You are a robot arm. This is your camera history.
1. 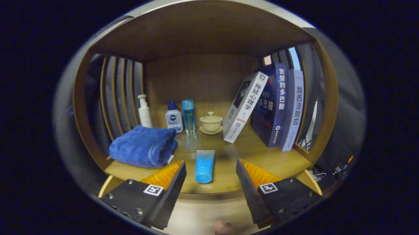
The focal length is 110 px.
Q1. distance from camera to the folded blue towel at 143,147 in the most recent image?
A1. Roughly 19.1 centimetres.

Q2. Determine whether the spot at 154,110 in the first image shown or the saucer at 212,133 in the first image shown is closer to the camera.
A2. The saucer at 212,133 in the first image shown is in front.

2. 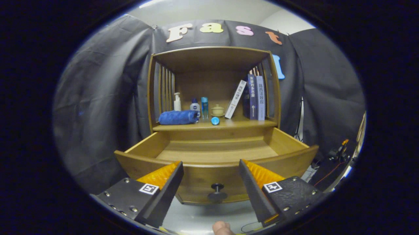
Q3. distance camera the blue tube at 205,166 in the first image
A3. About 17.7 centimetres.

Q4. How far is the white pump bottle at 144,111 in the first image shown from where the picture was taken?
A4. Close to 33.3 centimetres.

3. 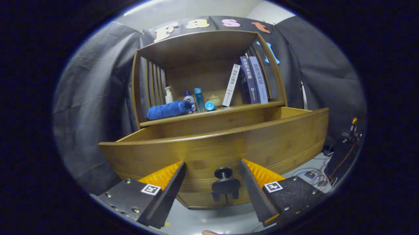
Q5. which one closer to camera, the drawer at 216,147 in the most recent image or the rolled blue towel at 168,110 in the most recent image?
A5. The drawer is the nearer one.

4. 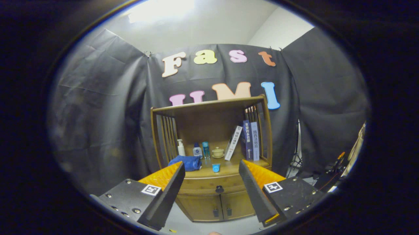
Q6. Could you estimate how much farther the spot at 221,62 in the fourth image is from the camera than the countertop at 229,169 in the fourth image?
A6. The spot at 221,62 in the fourth image sits 42.8 centimetres further back.

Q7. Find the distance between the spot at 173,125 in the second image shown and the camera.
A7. It's about 44.7 centimetres away.

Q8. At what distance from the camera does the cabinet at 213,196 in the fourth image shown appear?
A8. Looks like 39.9 centimetres.

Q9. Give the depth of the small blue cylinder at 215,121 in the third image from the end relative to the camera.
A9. I'd estimate 41.8 centimetres.

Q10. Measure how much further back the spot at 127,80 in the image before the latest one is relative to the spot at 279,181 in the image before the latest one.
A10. Roughly 52.6 centimetres.

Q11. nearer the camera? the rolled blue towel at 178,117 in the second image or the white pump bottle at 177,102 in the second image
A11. I'd say the rolled blue towel.

